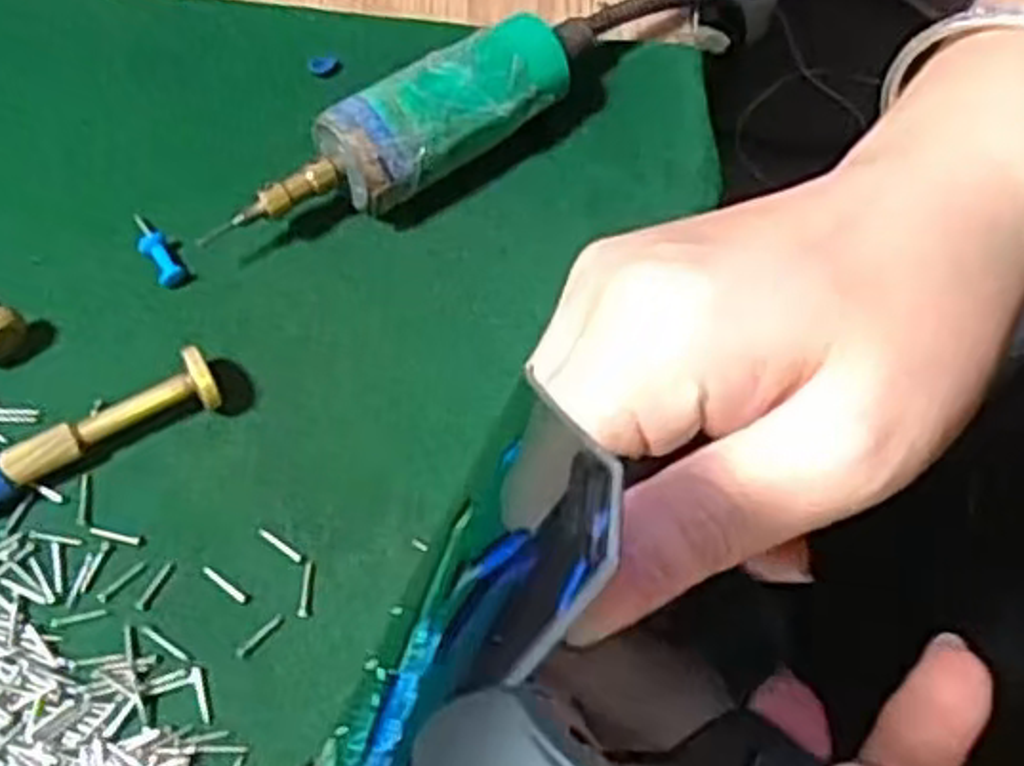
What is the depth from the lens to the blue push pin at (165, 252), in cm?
28.5
